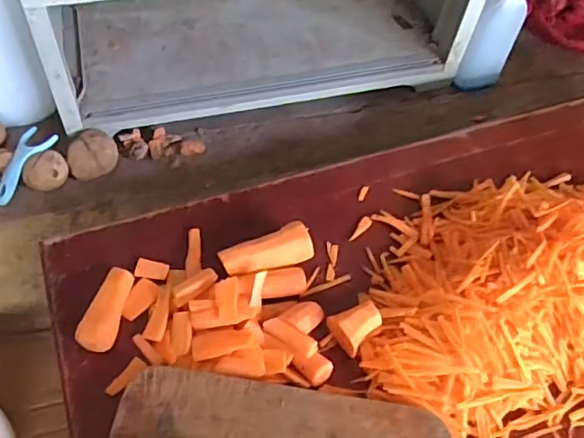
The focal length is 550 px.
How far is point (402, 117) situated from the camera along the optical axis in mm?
881

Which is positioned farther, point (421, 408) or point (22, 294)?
point (22, 294)

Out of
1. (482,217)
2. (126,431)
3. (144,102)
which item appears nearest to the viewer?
(126,431)

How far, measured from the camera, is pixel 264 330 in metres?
0.535

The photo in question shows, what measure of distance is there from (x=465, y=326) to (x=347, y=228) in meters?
0.174

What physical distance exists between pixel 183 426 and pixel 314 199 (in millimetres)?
302

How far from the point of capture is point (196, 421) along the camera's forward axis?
18.69 inches

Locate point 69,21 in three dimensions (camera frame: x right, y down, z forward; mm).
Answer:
(-373, -330, 885)

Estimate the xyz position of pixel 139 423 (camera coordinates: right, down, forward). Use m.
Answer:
(-0.133, 0.179, 0.468)

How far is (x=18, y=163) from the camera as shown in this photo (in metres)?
0.714

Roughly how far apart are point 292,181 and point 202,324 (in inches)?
8.69

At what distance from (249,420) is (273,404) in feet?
0.087

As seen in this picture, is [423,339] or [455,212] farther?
[455,212]

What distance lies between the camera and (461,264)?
593 millimetres

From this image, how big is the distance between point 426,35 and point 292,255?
1.715 ft

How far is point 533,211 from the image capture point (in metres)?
0.606

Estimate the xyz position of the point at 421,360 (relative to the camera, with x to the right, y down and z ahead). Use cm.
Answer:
(12.0, 13.3, 52.7)

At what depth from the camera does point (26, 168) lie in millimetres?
714

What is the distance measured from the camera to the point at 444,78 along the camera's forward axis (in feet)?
2.980

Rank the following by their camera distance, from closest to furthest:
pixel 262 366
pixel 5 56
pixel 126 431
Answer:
1. pixel 126 431
2. pixel 262 366
3. pixel 5 56

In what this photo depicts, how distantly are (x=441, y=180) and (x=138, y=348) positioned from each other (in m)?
0.421

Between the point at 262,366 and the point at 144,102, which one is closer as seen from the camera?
the point at 262,366

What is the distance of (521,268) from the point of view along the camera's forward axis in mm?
567
